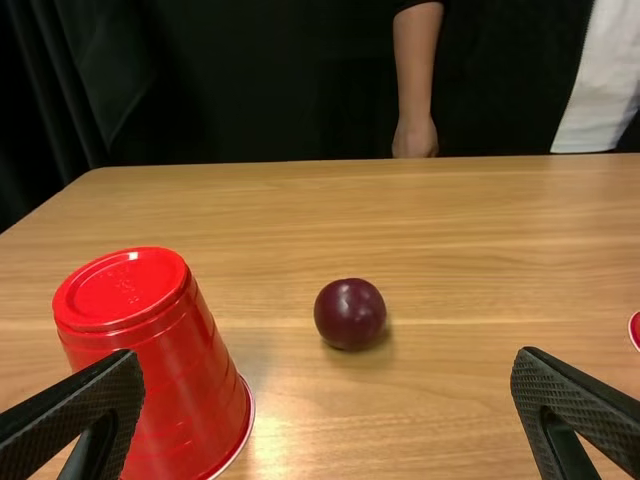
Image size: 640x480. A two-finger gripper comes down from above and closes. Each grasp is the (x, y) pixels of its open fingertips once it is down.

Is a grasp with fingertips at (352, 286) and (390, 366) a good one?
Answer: Yes

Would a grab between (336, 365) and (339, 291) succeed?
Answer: Yes

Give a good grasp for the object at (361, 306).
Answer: [[296, 322], [405, 326]]

